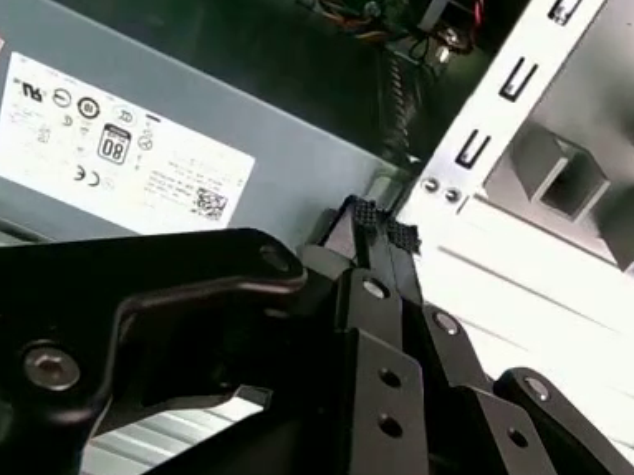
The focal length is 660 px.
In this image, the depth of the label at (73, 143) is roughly 0.204 meters.
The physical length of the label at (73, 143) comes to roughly 0.077 meters.
